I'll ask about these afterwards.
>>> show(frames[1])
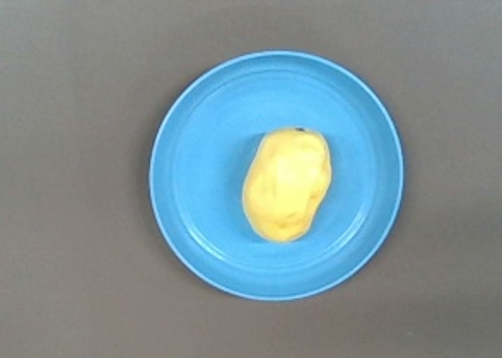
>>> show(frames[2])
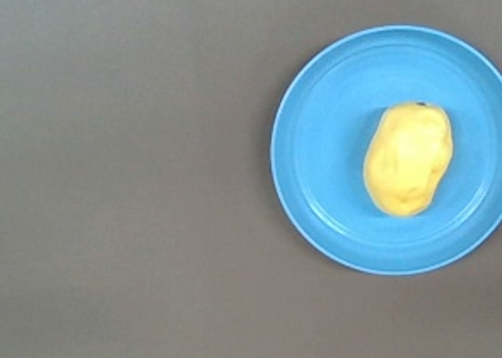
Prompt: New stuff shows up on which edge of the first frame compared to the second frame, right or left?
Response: right

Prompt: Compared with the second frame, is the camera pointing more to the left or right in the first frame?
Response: right

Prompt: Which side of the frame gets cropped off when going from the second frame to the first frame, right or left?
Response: left

